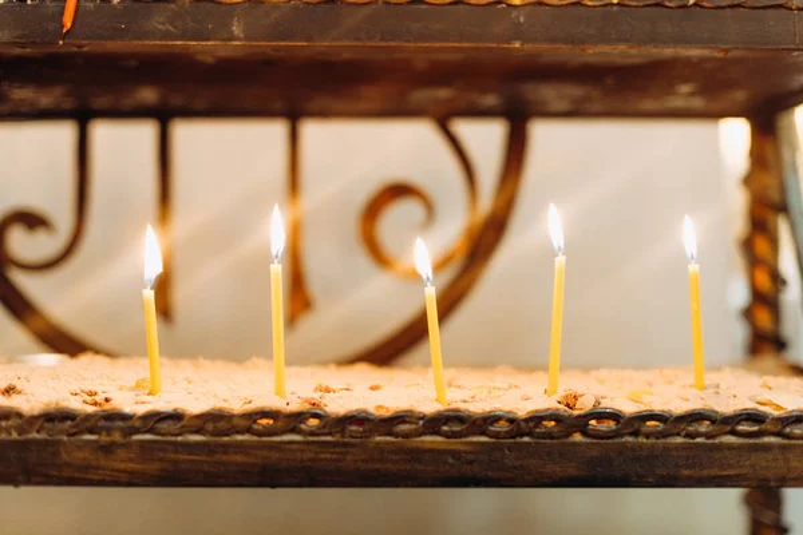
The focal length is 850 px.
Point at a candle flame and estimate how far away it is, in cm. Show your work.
Pixel: (151, 257)
Edge pixels: (151, 226), (151, 289)
Apparent size = 289 - 226 = 63 px
Real size ≈ 3.4 cm
Depth = focal length * real size / apparent size = 850 * 3.4 / 63 = 45.9 cm
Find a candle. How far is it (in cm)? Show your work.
Pixel: (556, 301)
Edge pixels: (553, 395), (554, 205)
Apparent size = sqrt((554 - 553)^2 + (395 - 205)^2) = 190 px
Real size ≈ 10.4 cm
Depth = focal length * real size / apparent size = 850 * 10.4 / 190 = 46.5 cm
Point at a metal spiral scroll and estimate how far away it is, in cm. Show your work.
Pixel: (465, 248)
Edge pixels: (374, 363), (526, 122)
Apparent size = sqrt((526 - 374)^2 + (363 - 122)^2) = 285 px
Real size ≈ 22.0 cm
Depth = focal length * real size / apparent size = 850 * 22.0 / 285 = 65.6 cm
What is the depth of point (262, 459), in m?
0.411
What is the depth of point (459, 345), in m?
0.676
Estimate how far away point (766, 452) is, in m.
0.414
